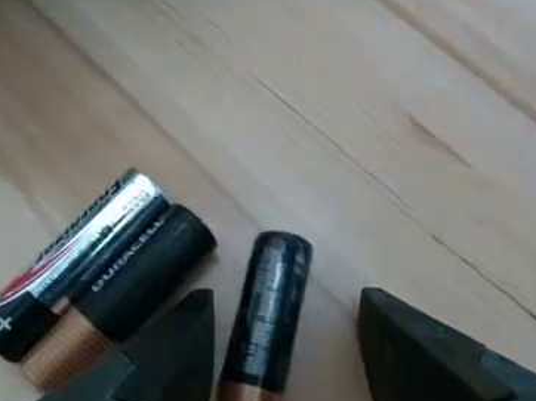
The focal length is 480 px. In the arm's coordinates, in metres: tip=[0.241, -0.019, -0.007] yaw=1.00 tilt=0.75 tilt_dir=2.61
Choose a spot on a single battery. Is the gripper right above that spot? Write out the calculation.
Single battery: at (258, 348)
Where the gripper would land: (286, 310)
Gap right in the image ~ -0.006 m
Gap up in the image ~ -0.009 m
Image right, in the arm's axes = (cos(yaw), sin(yaw)) = (cos(1.00), sin(1.00)) = (0.540, 0.841)
Image up, in the arm's axes = (-sin(yaw), cos(yaw)) = (-0.841, 0.540)
Move = gap right * image right + gap up * image up = -0.006 * (0.540, 0.841) + (-0.009) * (-0.841, 0.540) = (0.004, -0.010) m
Goal = tip + move = (0.241, -0.019) + (0.004, -0.010) = (0.245, -0.029) m
Length of the move = sqrt(0.004**2 + (-0.010)**2) = 0.011 m
Lined up (within 0.02 m)? 0.011 < 0.02, so yes
